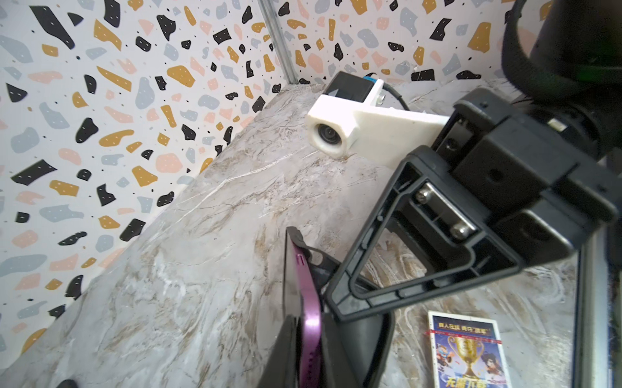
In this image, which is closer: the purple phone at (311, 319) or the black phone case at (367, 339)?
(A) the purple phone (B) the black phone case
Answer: A
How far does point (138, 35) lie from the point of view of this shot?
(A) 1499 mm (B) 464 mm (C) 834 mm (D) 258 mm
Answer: B
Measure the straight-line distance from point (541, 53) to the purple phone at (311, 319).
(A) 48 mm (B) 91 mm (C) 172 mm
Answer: C
